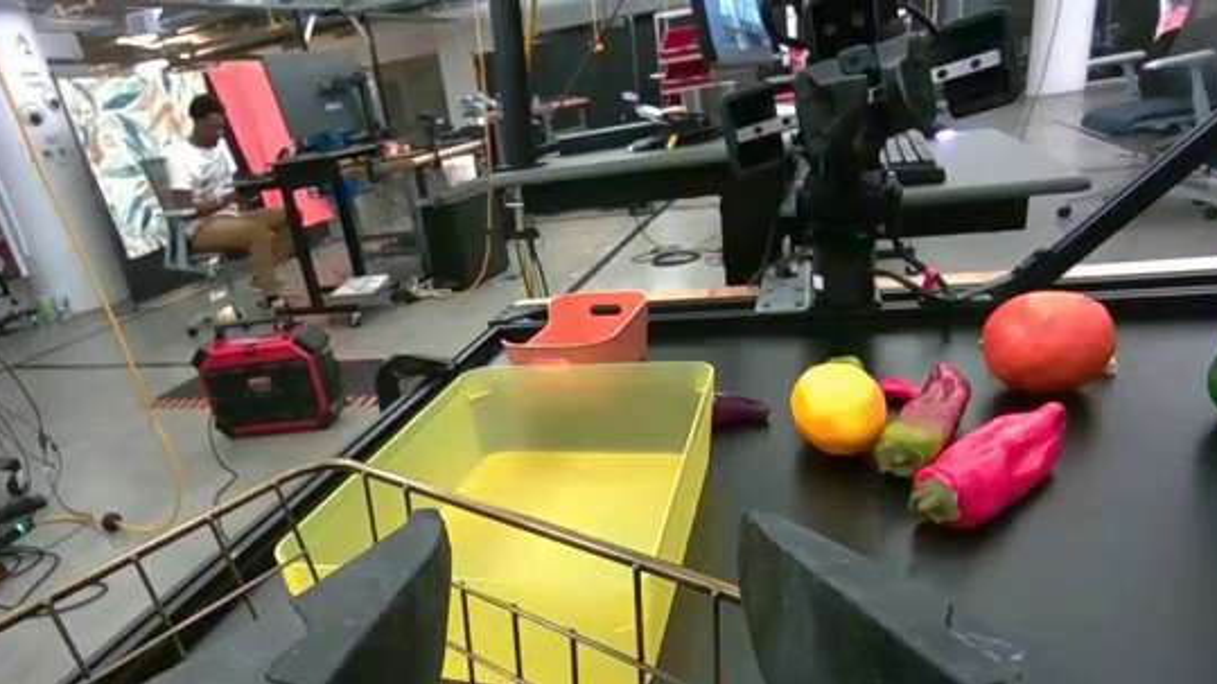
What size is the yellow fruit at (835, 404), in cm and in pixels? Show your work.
Real size ≈ 6.2 cm
Edges: (804, 373), (875, 443)
Apparent size = √((875 - 804)² + (443 - 373)²) = 100 px
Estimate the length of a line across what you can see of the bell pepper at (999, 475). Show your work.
Real size ≈ 4.1 cm
Edges: (970, 434), (1015, 499)
Apparent size = √((1015 - 970)² + (499 - 434)²) = 79 px
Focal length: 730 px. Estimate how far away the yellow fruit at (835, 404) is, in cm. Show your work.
Depth = focal length × real size / apparent size = 730 × 6.2 / 100 = 45.3 cm
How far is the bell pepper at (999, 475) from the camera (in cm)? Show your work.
Depth = focal length × real size / apparent size = 730 × 4.1 / 79 = 37.9 cm
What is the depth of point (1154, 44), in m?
4.11
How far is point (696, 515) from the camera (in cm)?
44.7
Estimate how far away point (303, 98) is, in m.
4.12
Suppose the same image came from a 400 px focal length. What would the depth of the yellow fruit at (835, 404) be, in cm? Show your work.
Depth = focal length × real size / apparent size = 400 × 6.2 / 100 = 24.8 cm
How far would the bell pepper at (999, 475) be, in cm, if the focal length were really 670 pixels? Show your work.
Depth = focal length × real size / apparent size = 670 × 4.1 / 79 = 34.8 cm
